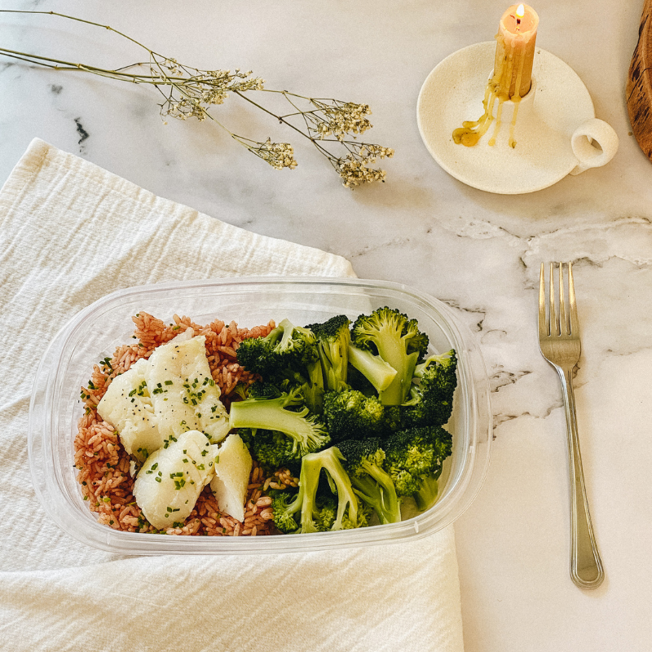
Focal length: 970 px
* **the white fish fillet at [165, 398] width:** 58 mm
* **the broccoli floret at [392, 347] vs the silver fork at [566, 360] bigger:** The silver fork
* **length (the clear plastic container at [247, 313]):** 259 mm
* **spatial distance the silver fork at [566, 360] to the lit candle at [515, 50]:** 184 mm
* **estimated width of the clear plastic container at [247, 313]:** 153 mm
